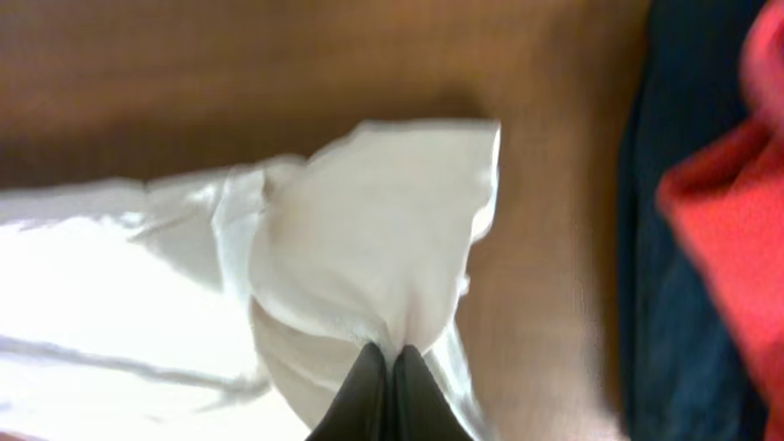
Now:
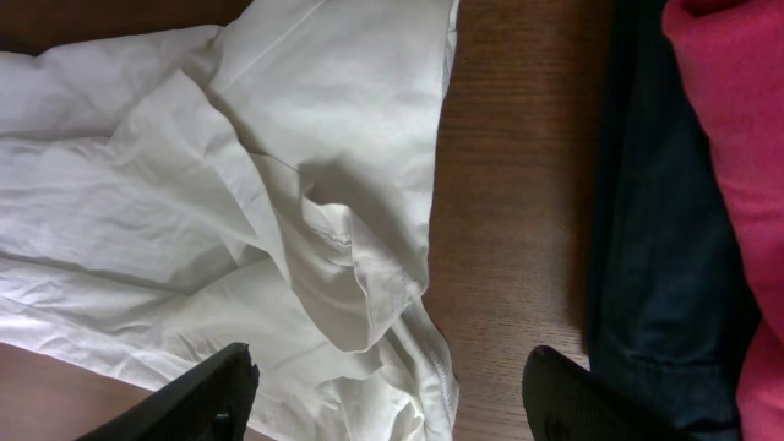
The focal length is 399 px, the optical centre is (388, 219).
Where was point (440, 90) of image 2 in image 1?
[488, 220]
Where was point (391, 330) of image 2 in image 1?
hidden
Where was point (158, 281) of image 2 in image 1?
[224, 382]
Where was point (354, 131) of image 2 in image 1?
[419, 252]
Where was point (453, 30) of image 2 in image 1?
[493, 173]
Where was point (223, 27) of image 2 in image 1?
[306, 170]
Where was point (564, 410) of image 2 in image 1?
on the gripper
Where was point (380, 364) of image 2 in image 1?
out of view
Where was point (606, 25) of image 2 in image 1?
[609, 168]
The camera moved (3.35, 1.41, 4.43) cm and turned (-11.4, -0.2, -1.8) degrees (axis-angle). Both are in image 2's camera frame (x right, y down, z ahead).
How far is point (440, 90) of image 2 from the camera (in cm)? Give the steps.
In image 1: (488, 220)
Lens distortion: small
Without the rotation = (488, 220) rotated by (11.4, 0.2, 1.8) degrees = (493, 143)
Shift in x = 493 - 440 = 53 px
Pixels from centre = 493 - 388 = 105 px
Depth = (focal length × move right - pixels from centre × move ahead) / shift = (399 × 3.35 - 105 × 4.43) / 53 = (1336.65 - 465.15) / 53 = 871.5 / 53 = 16.4 cm
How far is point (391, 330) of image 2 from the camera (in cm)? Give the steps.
In image 1: hidden, so can't triangulate
Depth ≈ 20.1 cm
